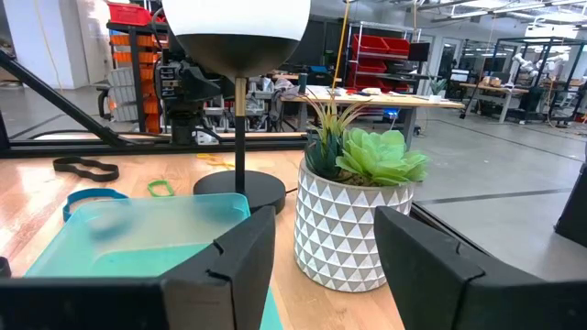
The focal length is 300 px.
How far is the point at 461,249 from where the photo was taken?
0.072m

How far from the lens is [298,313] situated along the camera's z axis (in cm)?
29.0

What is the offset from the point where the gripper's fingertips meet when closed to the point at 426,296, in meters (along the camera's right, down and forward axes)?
(0.021, 0.013, -0.037)

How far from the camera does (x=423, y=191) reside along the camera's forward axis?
2657 mm

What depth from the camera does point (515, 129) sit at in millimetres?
5191

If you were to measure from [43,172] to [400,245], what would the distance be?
2.269 ft

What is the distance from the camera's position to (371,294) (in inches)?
12.65

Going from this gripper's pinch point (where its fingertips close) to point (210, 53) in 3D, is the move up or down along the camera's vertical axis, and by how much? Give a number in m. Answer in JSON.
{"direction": "up", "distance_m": 0.159}

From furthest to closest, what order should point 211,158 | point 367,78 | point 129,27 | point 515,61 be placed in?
1. point 515,61
2. point 367,78
3. point 129,27
4. point 211,158

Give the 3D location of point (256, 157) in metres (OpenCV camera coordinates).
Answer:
(-0.094, -0.025, 0.715)

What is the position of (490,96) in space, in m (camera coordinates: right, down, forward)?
(3.552, -1.300, 5.420)

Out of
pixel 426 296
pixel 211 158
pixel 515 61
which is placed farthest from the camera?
pixel 515 61

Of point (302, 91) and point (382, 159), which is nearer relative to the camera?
point (382, 159)

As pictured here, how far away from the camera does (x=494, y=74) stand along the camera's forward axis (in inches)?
207.42

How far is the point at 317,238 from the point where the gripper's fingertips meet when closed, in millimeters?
211

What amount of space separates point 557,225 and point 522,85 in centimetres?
417.4

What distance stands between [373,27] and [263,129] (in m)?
3.334

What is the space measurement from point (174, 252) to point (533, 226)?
2.658 m

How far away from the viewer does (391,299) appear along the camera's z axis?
31.6 cm

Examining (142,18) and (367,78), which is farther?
(367,78)

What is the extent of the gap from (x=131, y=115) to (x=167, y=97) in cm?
244.0

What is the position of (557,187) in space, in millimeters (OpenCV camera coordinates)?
(2591, 195, 2937)

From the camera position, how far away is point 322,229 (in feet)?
1.004

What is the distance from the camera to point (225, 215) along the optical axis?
0.379 m

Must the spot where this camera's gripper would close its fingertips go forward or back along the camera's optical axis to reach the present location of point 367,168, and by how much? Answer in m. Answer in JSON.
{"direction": "forward", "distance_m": 0.178}

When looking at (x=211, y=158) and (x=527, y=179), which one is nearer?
(x=211, y=158)

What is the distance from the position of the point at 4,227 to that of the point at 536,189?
11.984 ft
